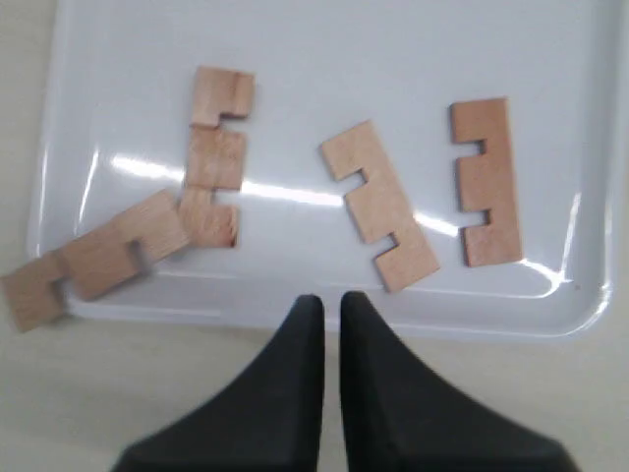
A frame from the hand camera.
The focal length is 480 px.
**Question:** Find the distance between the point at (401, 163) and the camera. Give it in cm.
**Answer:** 23.0

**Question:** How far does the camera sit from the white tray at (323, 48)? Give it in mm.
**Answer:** 230

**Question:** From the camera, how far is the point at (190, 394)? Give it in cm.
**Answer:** 21.9

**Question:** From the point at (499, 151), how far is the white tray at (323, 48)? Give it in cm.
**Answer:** 9.6

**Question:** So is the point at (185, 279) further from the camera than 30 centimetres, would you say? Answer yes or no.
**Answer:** no

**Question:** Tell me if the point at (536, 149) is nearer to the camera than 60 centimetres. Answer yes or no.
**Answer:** yes

